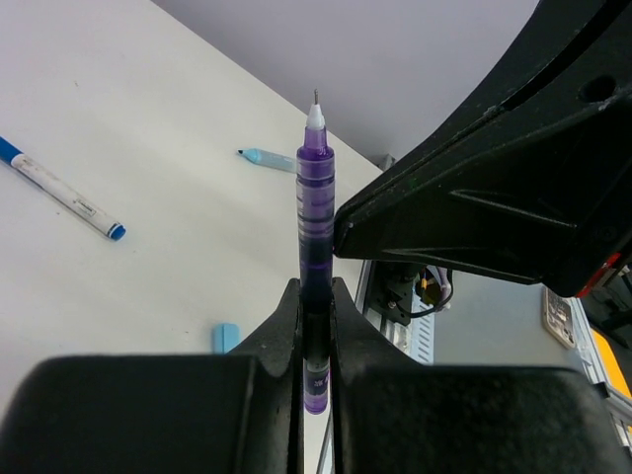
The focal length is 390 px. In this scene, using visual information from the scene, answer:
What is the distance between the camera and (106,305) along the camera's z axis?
0.324 metres

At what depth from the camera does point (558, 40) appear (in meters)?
0.114

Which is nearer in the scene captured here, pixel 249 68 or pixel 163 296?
pixel 163 296

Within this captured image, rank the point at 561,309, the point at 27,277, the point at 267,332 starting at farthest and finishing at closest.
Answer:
the point at 561,309 > the point at 27,277 > the point at 267,332

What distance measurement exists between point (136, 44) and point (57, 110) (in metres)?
0.201

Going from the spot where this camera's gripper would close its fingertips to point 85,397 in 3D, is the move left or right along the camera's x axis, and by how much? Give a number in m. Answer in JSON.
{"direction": "left", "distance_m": 0.019}

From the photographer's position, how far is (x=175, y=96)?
1.752 feet

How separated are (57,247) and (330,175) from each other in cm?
32.6

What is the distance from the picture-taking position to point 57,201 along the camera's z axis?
35.4 centimetres

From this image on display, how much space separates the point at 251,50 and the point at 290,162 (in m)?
0.294

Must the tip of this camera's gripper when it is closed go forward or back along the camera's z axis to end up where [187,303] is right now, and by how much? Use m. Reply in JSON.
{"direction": "forward", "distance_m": 0.216}

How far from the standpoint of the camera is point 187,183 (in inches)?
17.82

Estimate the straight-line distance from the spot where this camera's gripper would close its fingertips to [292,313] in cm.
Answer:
4.2

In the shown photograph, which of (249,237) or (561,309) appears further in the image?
(561,309)

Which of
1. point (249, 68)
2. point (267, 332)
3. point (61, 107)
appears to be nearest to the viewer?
point (267, 332)

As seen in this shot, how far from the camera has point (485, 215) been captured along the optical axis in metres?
0.122

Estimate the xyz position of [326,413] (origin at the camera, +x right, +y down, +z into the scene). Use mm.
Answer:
(5, 171, 377)

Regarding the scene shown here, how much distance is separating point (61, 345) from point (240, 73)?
531mm

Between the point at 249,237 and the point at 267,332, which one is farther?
the point at 249,237

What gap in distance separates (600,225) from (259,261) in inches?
14.21

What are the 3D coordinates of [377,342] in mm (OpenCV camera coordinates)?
(13, 23, 87)

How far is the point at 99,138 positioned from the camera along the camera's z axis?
42.0cm

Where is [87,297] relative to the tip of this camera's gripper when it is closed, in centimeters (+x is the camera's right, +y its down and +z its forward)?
(-19.3, 3.1, 17.0)

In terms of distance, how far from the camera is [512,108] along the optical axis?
0.376 feet

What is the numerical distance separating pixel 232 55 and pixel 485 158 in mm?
742

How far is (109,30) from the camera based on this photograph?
0.540m

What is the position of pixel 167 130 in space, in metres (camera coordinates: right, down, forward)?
(-0.195, -0.136, 0.486)
